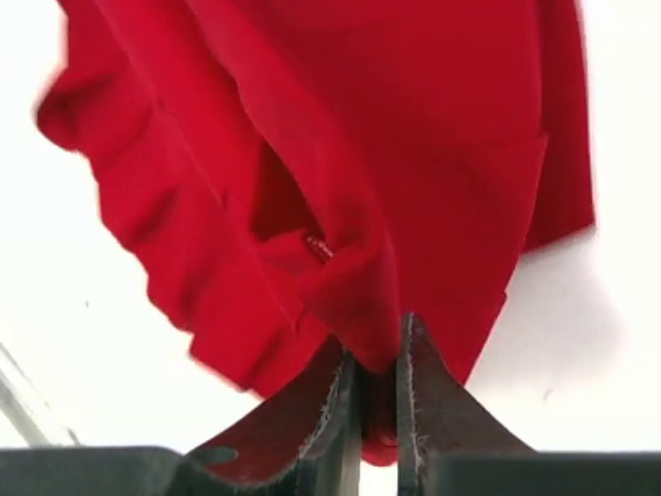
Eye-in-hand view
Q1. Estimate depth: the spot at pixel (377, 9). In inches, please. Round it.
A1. 9

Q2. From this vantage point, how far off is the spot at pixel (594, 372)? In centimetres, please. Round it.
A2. 29

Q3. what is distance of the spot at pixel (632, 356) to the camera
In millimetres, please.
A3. 278

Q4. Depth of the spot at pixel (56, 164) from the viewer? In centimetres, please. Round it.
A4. 41

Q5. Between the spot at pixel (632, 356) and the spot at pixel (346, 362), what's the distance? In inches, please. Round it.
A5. 8

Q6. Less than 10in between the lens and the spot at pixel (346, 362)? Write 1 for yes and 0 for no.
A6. 1

